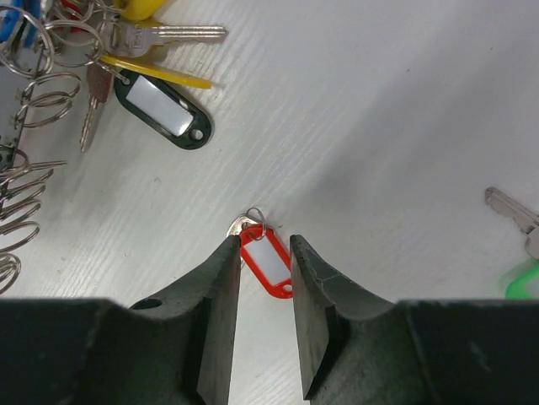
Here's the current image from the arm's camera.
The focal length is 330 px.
To stop the yellow-tagged key at <130, 63> from being pushed sideways into the red tag at <263, 252>, which side of the yellow-tagged key at <130, 63> should a stopper go on, right or left, as the camera sees it?
Answer:
right
If the yellow-tagged key at <130, 63> is handed over to where the red tag at <263, 252> sits, which way does it travel in the image, left or right?
Answer:
right
Turn the image upside down: which of the yellow-tagged key at <130, 63> or the red tag at <263, 252> would now appear higher?
Answer:
the red tag
A horizontal line sweeps down the photo from the top edge. Which of the yellow-tagged key at <130, 63> or the red tag at <263, 252> does it touch first?
Answer:
the yellow-tagged key
